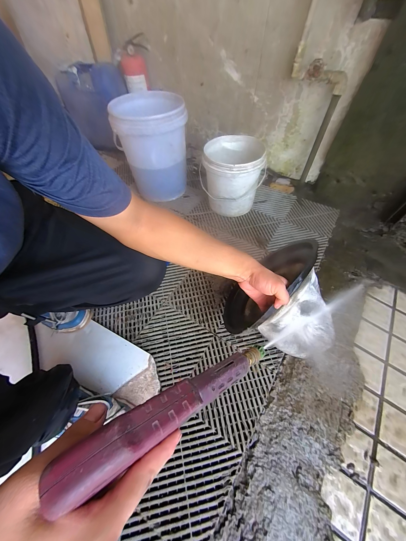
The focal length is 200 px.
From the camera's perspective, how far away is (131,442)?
5.74 inches

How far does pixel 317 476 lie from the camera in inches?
18.73

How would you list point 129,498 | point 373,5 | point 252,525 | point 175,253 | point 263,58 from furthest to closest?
1. point 263,58
2. point 373,5
3. point 252,525
4. point 175,253
5. point 129,498

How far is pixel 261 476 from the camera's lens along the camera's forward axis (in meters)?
0.457

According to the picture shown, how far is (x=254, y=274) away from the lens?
390 mm

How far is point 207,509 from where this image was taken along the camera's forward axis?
1.364ft

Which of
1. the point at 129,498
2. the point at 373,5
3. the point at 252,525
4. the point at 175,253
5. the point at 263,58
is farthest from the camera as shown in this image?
the point at 263,58

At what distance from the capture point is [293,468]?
0.471 meters

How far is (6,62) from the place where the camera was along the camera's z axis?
6.12 inches

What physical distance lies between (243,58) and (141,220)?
0.998 m

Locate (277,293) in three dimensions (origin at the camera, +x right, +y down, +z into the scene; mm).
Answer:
(141, 43, 376)

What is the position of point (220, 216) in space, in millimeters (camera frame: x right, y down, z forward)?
(80, -248, 917)

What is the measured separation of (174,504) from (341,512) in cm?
38.6

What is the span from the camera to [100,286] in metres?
0.368

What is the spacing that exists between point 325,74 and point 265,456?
1.214 meters

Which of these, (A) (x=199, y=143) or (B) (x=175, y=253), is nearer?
(B) (x=175, y=253)

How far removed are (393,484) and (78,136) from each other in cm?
95.6

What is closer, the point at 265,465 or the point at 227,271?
the point at 227,271

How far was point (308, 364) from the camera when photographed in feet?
1.919

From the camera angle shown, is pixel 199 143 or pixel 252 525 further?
pixel 199 143

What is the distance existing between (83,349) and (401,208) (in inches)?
52.80

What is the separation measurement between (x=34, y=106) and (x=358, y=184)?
1.153 metres

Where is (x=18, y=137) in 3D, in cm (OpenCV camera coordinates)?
(-17.3, -12.5, 18.6)
